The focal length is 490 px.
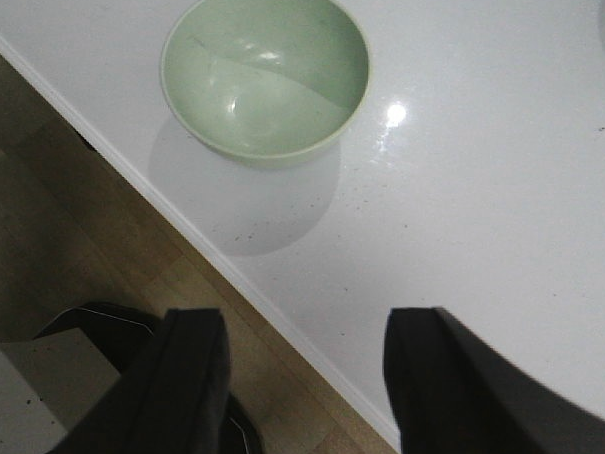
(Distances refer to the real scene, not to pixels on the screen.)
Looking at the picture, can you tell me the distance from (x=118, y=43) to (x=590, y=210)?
1.217 feet

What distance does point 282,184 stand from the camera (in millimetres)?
348

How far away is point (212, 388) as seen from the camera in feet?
0.31

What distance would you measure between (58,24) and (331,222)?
26.9 centimetres

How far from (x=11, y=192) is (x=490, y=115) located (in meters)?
1.15

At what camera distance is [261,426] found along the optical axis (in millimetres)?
1034

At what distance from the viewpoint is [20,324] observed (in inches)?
42.40

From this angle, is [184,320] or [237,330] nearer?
[184,320]

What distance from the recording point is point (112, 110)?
0.36m

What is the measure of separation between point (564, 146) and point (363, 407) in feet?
0.78

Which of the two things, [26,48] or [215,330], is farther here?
[26,48]

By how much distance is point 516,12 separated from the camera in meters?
0.40

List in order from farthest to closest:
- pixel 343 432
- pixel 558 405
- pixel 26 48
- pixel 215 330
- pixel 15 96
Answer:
1. pixel 15 96
2. pixel 343 432
3. pixel 26 48
4. pixel 215 330
5. pixel 558 405

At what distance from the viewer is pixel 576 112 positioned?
375mm

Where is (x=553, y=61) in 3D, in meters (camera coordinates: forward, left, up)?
(0.389, -0.197, 0.130)

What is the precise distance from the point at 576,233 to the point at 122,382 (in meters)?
0.34

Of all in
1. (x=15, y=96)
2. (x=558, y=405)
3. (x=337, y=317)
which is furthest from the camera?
(x=15, y=96)

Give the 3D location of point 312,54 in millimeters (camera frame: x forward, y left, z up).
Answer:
(350, -7, 124)

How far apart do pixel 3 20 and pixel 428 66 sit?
13.33 inches

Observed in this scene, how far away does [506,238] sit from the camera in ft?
1.12

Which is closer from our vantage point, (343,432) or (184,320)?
(184,320)

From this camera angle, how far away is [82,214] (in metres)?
1.16

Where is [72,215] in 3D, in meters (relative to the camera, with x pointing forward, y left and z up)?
(1.157, 0.541, 0.027)
